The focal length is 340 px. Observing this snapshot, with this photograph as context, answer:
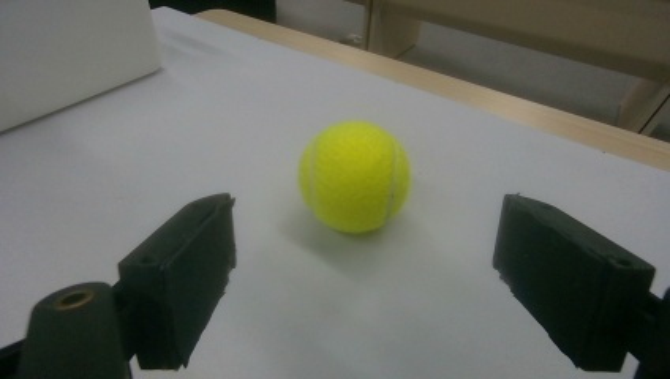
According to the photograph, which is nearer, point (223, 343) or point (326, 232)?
point (223, 343)

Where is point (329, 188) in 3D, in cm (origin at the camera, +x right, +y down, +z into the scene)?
(-0.3, 0.0, 18.6)

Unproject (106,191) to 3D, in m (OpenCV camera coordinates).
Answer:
(-0.161, 0.002, 0.241)

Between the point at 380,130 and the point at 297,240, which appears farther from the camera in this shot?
the point at 297,240

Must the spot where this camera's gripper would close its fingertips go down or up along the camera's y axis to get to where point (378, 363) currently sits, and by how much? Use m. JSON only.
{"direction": "down", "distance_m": 0.079}

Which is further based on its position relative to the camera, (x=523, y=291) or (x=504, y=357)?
(x=504, y=357)

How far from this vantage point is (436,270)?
20.6 cm

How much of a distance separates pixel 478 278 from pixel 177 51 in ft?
1.33

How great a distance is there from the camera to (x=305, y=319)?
7.16 inches

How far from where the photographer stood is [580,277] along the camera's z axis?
0.07 metres

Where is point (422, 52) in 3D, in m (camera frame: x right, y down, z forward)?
(0.551, -0.851, 2.138)

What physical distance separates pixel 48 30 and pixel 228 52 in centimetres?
17.5

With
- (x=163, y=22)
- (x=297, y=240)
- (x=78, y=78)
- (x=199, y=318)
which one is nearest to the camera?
(x=199, y=318)

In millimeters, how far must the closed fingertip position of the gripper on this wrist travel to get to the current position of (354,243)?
109

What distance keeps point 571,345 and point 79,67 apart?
385 mm

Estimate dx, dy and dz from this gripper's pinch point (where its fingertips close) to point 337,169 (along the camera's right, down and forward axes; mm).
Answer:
(-7, -17, 71)

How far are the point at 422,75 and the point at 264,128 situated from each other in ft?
0.78

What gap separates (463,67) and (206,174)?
211.0cm

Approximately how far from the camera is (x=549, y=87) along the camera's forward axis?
77.48 inches

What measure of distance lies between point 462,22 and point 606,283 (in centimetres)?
172.6

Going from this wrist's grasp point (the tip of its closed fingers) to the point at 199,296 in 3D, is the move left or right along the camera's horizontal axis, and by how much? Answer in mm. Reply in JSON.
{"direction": "left", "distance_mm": 37}

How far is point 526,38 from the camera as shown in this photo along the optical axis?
139.6 centimetres

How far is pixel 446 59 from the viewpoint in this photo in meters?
2.10

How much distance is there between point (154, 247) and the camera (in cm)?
6.4

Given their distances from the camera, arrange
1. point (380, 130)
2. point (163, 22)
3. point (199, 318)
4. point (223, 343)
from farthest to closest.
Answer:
point (163, 22) → point (380, 130) → point (223, 343) → point (199, 318)

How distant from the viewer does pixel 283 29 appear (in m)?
0.54

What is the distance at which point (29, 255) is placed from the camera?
0.20 metres
